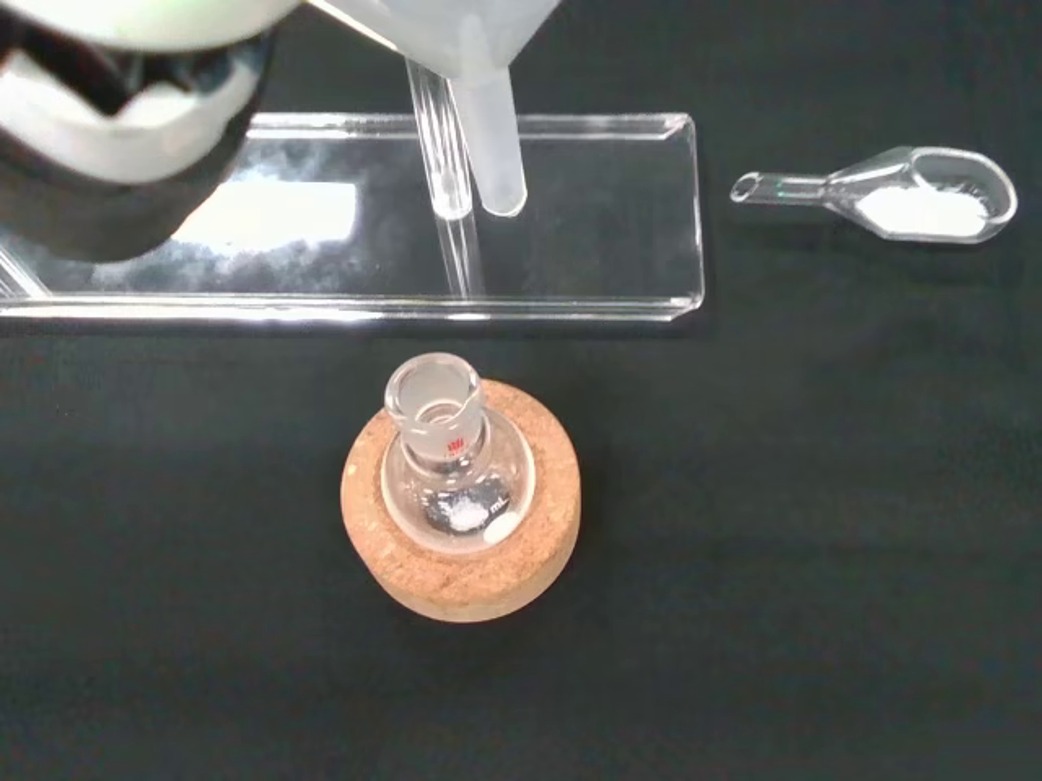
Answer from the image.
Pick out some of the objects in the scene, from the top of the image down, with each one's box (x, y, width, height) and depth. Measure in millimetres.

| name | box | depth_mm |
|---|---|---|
| glass tube | [405, 59, 80, 240] | 364 |
| clear plastic tray | [0, 114, 705, 211] | 407 |
| glass weighing scoop | [731, 146, 287, 98] | 389 |
| glass round-bottom flask | [381, 353, 155, 202] | 298 |

